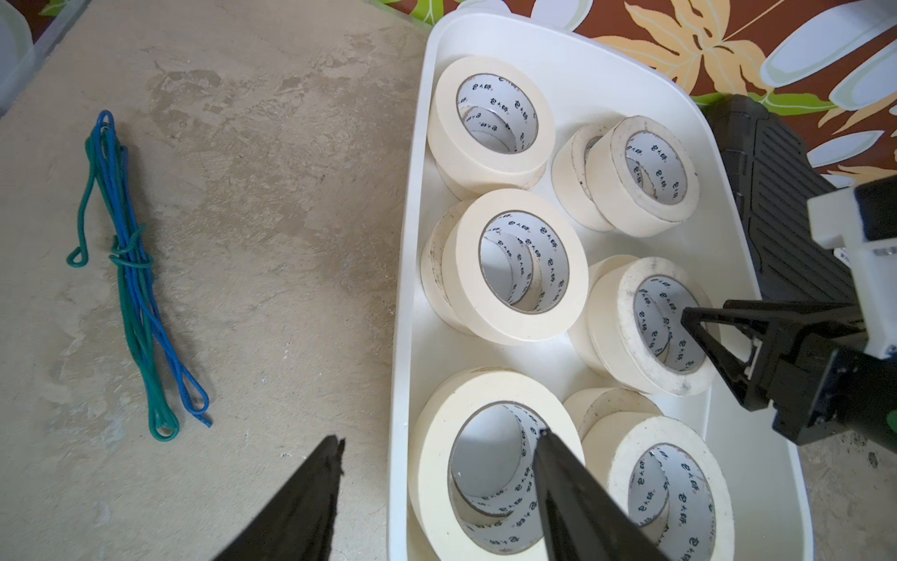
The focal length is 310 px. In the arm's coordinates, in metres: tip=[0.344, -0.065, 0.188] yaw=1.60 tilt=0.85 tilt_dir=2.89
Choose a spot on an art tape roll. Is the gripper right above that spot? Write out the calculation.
Art tape roll: at (478, 388)
Where the gripper would land: (399, 427)
Offset right in the image ≈ 0.054 m
Offset up in the image ≈ 0.019 m
Image right, in the arm's axes = (cos(yaw), sin(yaw)) = (cos(1.60), sin(1.60)) = (-0.029, 1.000)
Image up, in the arm's axes = (-sin(yaw), cos(yaw)) = (-1.000, -0.029)
Move = offset right × image right + offset up × image up = 0.054 × (-0.029, 1.000) + 0.019 × (-1.000, -0.029) = (-0.021, 0.053) m
New position = tip + move = (0.344, -0.065) + (-0.021, 0.053) = (0.323, -0.012) m
Length of the move = √((-0.021)² + 0.053²) = 0.057 m
Lined up (within 0.02 m)? 0.057 ≥ 0.02, so no
